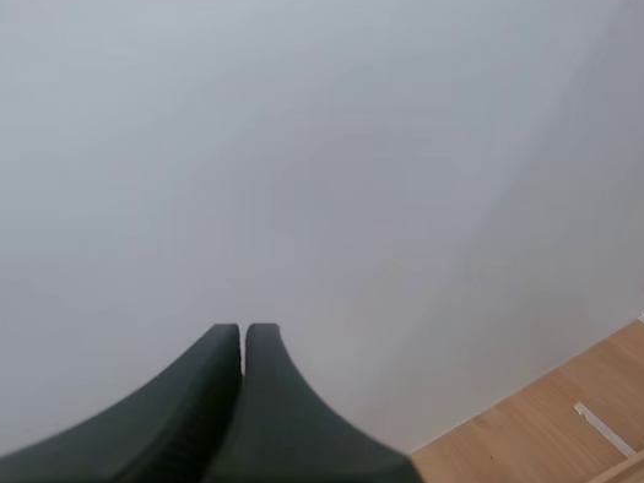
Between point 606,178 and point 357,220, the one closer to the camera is point 357,220.
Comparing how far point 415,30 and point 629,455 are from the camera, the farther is point 629,455.
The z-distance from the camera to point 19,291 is 380mm.
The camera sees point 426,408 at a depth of 616mm.
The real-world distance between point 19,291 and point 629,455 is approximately 666mm.
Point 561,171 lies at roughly 523mm from the camera.
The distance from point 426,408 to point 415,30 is 450mm.
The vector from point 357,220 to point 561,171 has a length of 239mm.
